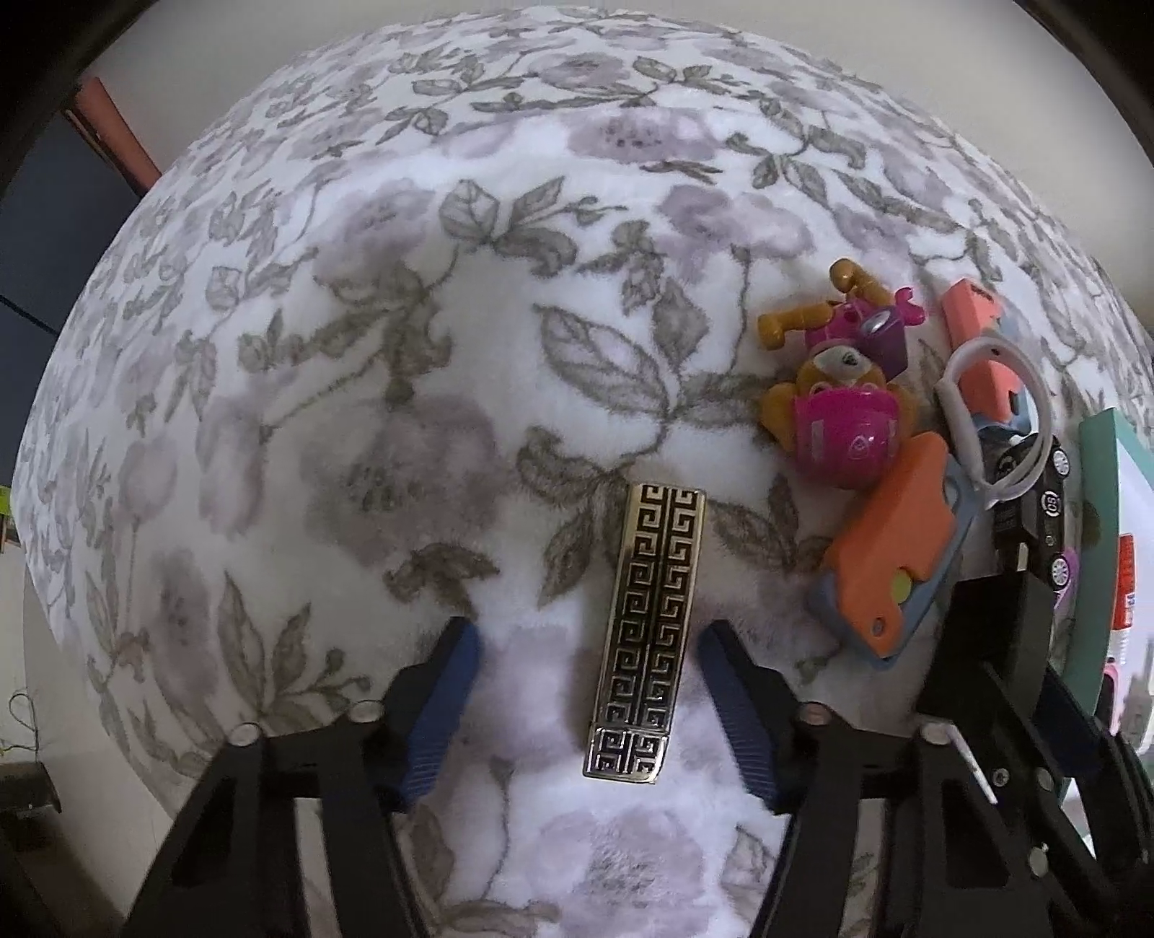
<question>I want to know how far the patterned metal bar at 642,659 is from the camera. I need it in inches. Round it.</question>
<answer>Approximately 4 inches.</answer>
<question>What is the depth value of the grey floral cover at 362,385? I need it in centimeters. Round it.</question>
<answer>Approximately 14 centimeters.</answer>
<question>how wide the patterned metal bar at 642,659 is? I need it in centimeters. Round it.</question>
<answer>Approximately 2 centimeters.</answer>
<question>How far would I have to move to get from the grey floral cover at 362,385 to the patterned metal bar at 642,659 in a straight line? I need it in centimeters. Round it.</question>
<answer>Approximately 13 centimeters.</answer>
